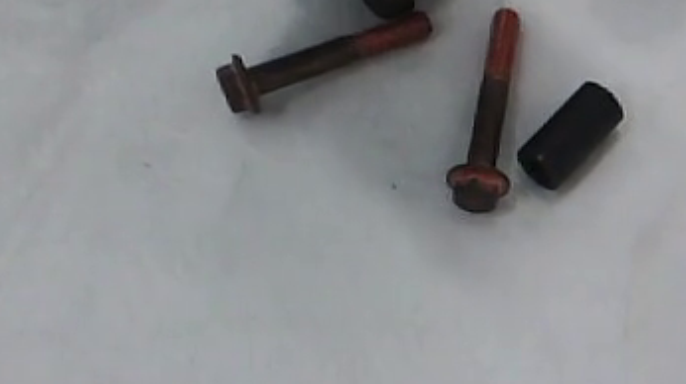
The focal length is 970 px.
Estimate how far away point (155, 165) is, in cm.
29.2
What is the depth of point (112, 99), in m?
0.30
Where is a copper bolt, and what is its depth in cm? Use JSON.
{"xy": [478, 185], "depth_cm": 26.9}
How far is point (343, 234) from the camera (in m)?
0.29
